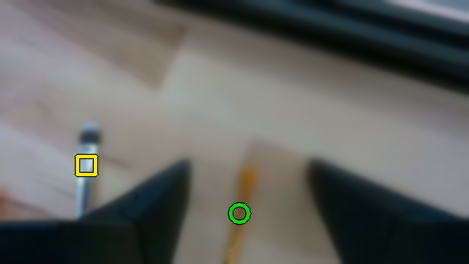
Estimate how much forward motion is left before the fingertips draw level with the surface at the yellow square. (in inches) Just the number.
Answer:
0.4
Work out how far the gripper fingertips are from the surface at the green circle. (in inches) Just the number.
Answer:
0.8
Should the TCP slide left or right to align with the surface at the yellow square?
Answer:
left
